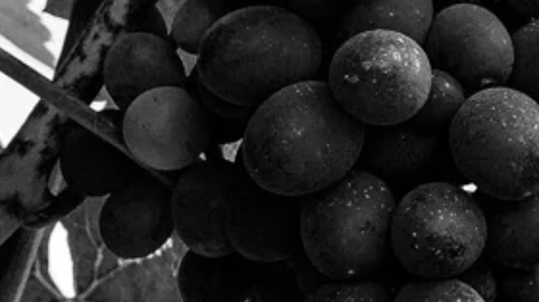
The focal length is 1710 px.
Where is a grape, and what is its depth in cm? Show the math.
Pixel: (258, 54)
Opposite edges: (197, 70), (318, 39)
Apparent size = √((318 - 197)² + (70 - 39)²) = 125 px
Real size ≈ 2.4 cm
Distance = focal length · real size / apparent size = 1710 · 2.4 / 125 = 32.8 cm
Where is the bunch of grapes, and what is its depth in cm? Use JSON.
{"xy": [393, 176], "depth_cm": 33.2}
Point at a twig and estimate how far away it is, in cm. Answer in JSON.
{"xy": [8, 68], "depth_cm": 32.3}
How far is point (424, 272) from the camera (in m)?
0.312
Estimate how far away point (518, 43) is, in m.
0.339
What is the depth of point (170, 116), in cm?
33.0
